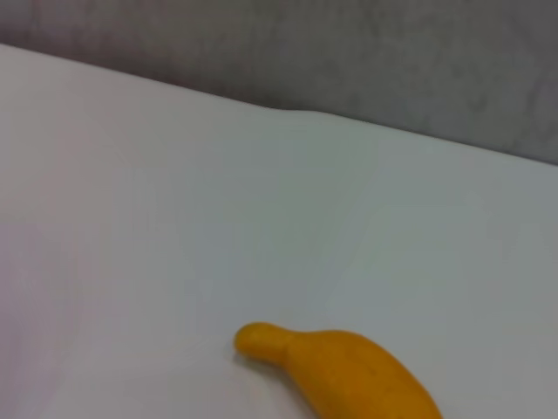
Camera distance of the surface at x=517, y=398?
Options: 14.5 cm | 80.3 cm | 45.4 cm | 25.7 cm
25.7 cm
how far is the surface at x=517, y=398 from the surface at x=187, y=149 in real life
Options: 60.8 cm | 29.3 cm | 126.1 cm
29.3 cm
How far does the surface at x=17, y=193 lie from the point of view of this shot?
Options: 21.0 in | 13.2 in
13.2 in
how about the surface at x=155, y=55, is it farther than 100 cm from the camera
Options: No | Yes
No
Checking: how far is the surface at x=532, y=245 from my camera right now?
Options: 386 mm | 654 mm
386 mm
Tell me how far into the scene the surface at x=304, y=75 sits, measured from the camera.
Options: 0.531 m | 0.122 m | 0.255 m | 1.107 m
0.531 m
